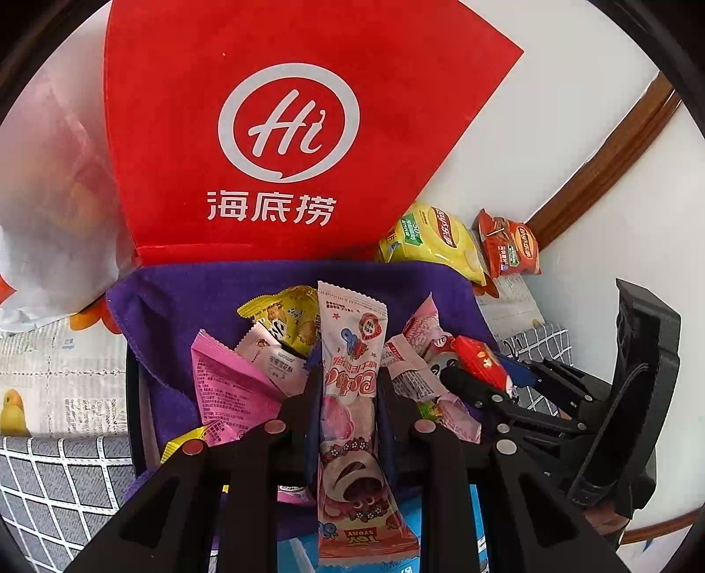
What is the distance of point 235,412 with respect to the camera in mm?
125

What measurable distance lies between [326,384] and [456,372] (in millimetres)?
108

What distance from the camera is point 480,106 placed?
127 millimetres

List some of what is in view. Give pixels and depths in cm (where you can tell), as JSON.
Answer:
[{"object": "tall red paper bag", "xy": [287, 132], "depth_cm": 13.3}, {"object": "white plastic bag", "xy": [49, 199]}, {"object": "long pink snack bar packet", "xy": [350, 410], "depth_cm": 9.6}, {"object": "purple cloth-lined basket", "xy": [220, 287], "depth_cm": 20.6}]

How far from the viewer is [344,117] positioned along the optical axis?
0.131 meters

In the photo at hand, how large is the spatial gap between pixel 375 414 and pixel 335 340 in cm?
3.4

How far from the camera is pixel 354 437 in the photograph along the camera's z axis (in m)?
0.090

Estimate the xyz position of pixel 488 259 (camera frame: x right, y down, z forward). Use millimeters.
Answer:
(247, -83, 424)

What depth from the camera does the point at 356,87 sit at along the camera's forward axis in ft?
0.373

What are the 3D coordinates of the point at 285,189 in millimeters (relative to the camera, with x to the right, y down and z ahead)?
(-43, -81, 171)

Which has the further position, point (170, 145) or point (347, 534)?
point (170, 145)

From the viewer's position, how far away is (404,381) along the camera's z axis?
17.5cm

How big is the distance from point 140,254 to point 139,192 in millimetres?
65

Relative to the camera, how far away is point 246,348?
192 millimetres

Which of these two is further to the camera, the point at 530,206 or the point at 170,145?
the point at 530,206

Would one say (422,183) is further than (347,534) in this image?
Yes

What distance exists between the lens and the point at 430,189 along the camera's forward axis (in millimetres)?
354

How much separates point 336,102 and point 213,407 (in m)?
0.182
